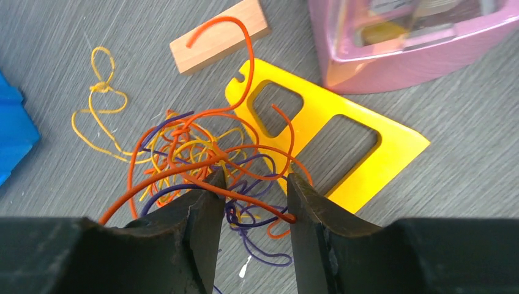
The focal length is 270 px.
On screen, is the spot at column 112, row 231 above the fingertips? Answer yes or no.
no
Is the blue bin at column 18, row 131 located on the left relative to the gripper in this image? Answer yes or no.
yes
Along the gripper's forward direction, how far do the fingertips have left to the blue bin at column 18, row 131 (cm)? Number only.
8.4
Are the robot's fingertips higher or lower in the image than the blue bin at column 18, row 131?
lower
